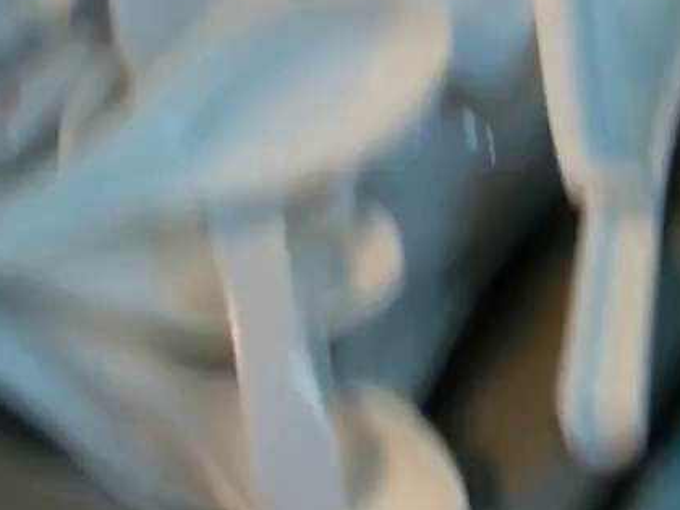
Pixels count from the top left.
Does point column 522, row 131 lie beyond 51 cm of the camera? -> No
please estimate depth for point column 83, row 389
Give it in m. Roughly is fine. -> I'd estimate 0.30 m.
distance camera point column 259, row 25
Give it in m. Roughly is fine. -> It's 0.29 m away.
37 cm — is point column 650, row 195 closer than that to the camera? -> Yes
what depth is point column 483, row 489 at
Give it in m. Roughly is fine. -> The depth is 0.29 m.
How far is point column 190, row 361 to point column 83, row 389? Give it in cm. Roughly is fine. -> Approximately 2 cm.
